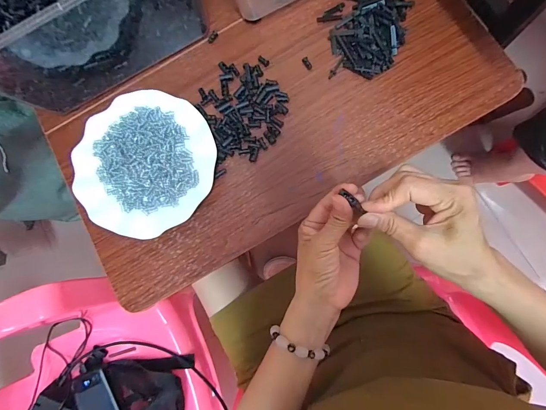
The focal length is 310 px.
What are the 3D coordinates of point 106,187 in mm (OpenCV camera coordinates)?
(-213, -22, 391)

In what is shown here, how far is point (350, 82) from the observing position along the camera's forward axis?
0.401m

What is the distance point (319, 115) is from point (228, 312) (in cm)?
30.8

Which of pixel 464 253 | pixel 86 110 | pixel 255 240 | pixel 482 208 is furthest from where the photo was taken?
pixel 482 208

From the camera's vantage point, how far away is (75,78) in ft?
1.263

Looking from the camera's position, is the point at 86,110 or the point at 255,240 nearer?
the point at 255,240

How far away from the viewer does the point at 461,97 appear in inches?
15.12

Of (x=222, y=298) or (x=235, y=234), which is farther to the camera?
(x=222, y=298)

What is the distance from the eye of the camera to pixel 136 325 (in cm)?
59.5

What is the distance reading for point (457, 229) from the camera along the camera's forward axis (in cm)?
24.6

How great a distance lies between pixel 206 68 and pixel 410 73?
0.269 meters

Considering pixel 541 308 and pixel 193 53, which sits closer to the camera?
pixel 541 308

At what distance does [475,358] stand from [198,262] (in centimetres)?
36.6

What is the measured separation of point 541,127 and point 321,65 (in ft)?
1.277

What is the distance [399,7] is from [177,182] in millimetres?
369

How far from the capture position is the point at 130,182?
1.298ft

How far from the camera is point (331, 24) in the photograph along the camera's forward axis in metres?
0.410

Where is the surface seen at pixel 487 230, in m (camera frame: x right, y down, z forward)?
(0.624, 0.075, 0.889)

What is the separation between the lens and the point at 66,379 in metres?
0.560

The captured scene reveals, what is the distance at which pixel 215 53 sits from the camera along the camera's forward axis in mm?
420

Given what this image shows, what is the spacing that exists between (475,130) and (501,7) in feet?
1.740

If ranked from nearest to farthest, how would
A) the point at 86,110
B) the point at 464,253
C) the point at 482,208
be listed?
the point at 464,253, the point at 86,110, the point at 482,208

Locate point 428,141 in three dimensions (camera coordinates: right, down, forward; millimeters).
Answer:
(193, -79, 380)
